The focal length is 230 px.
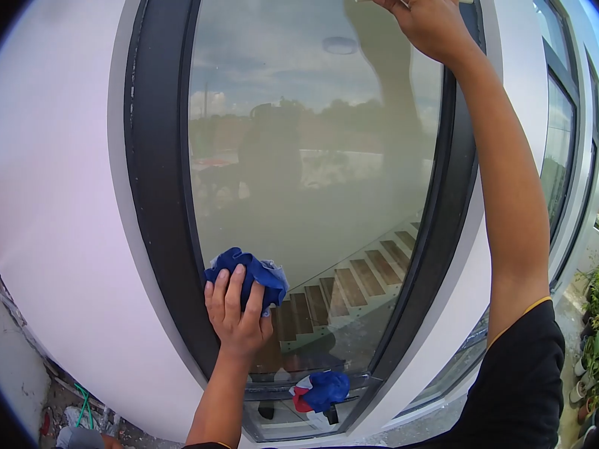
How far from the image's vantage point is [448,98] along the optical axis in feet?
0.772

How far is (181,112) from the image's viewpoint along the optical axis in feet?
0.679

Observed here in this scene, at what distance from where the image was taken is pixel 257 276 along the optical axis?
0.279 metres

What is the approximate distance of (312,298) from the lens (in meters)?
3.488

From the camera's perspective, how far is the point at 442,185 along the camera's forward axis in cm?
28.5

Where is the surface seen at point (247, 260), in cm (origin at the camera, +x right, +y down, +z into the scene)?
(-6.4, 4.4, 27.9)

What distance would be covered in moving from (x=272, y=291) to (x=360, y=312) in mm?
2972

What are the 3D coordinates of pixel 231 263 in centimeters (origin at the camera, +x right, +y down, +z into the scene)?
(-9.2, 5.2, 29.8)

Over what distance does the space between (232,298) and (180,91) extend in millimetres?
258

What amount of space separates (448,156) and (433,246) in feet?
0.469

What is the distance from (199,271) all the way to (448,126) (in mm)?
401

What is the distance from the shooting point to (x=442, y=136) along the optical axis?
262mm

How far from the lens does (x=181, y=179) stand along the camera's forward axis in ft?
0.775

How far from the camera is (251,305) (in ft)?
0.925

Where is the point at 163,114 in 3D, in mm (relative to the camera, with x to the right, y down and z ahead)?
(-149, -118, 198)

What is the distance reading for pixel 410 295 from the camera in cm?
36.8
